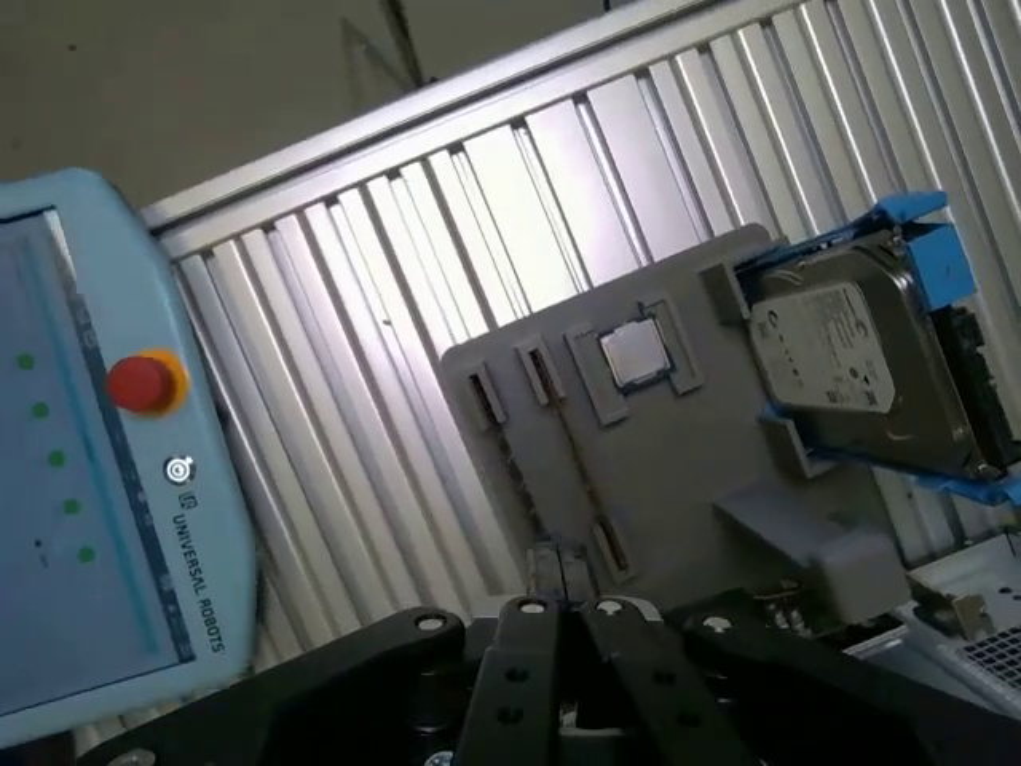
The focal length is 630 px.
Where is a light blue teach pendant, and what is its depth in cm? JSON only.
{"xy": [78, 447], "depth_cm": 34.3}
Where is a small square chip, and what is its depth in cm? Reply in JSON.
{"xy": [634, 353], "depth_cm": 35.8}
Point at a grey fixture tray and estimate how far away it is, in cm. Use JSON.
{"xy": [686, 463], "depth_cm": 37.3}
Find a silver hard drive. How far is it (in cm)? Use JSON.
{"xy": [860, 359], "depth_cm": 26.8}
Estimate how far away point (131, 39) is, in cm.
114.3
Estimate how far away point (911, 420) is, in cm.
25.2
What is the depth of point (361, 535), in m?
0.379
